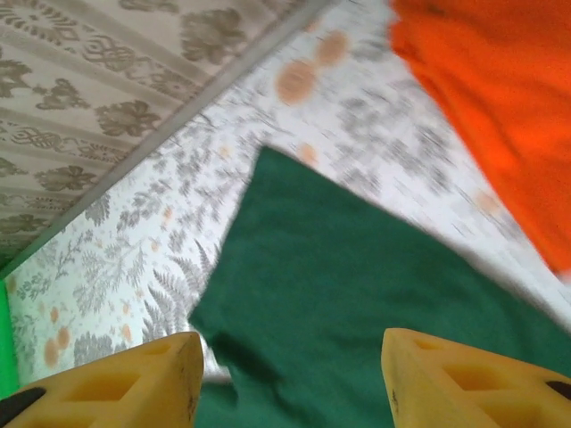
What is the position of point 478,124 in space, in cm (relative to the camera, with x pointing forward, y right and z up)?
(21.5, 11.8, 5.6)

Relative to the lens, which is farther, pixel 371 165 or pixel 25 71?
pixel 25 71

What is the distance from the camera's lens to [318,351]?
0.904 ft

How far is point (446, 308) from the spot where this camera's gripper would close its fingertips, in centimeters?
17.4

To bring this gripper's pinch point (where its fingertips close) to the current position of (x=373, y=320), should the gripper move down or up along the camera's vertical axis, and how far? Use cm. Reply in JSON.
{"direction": "down", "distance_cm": 4.3}

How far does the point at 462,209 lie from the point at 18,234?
0.627 metres

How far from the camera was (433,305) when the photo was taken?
234 millimetres

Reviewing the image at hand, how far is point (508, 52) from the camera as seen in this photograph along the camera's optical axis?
20.3cm

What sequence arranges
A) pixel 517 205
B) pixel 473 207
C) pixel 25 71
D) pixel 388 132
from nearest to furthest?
pixel 517 205, pixel 473 207, pixel 388 132, pixel 25 71

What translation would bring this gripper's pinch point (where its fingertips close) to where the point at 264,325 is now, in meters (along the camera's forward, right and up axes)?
(0.209, -0.022, -0.061)

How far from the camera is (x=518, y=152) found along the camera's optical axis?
8.12 inches

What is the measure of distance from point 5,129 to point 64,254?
0.202 m

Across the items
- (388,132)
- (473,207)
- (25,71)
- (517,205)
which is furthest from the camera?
(25,71)

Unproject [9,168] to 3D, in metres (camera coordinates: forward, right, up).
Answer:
(0.399, -0.323, 0.052)

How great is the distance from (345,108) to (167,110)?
22.4cm

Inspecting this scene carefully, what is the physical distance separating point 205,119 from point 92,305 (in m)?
0.284

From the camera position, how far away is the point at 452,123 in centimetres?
23.4

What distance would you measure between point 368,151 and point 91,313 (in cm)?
40.1

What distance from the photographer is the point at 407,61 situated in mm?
247

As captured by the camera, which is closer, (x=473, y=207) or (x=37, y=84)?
(x=473, y=207)

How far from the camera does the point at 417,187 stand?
24.8 centimetres

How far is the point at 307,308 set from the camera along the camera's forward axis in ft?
0.928

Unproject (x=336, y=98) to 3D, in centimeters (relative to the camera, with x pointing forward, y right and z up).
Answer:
(28.5, 4.0, 9.4)

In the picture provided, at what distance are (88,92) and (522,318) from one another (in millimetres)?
406

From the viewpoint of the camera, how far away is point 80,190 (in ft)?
1.612

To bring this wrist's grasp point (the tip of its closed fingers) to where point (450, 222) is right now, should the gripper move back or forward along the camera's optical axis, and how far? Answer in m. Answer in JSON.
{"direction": "forward", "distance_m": 0.142}

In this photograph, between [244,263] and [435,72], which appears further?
[244,263]
